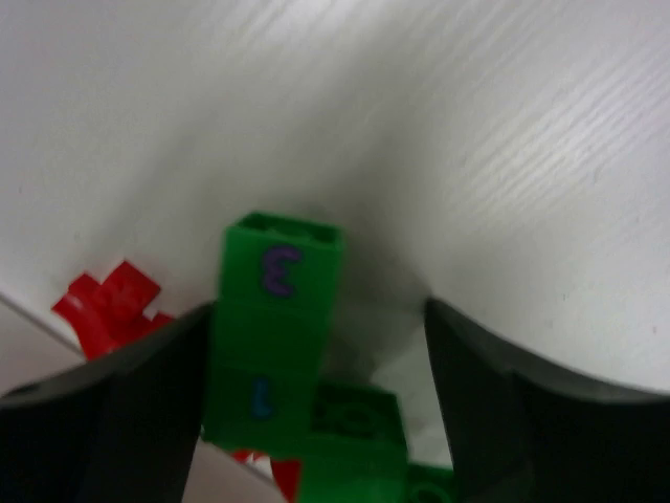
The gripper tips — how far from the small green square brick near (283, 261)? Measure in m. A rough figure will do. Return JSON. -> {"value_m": 0.05}
